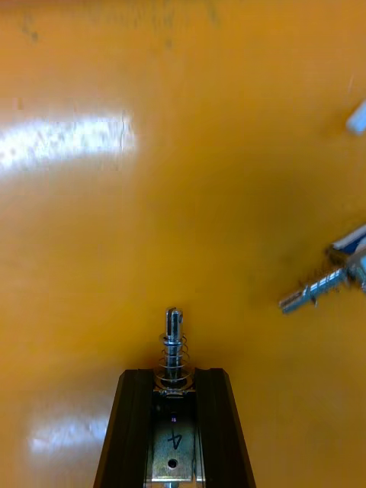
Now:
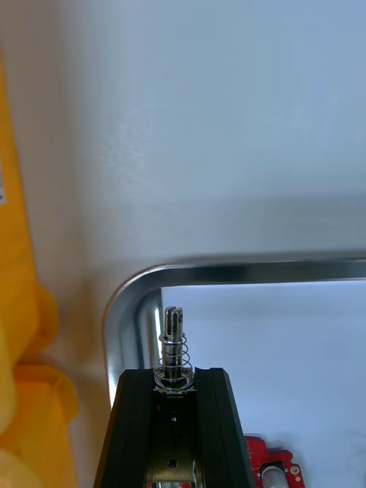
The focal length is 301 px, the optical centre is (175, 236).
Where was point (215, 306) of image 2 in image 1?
out of view
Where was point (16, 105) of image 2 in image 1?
out of view
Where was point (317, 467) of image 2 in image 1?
out of view
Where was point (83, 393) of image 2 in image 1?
out of view
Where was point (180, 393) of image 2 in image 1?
moved
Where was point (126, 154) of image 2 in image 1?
out of view
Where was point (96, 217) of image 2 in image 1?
out of view
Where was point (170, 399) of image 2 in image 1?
moved
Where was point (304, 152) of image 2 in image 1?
out of view
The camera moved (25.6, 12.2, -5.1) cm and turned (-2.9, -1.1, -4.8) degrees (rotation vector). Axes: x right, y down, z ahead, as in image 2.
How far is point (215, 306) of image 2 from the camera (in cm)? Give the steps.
Same point in image 1: out of view, so can't triangulate
Depth ≈ 18.4 cm
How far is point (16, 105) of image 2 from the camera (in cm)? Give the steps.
Same point in image 1: out of view, so can't triangulate
Depth ≈ 16.1 cm
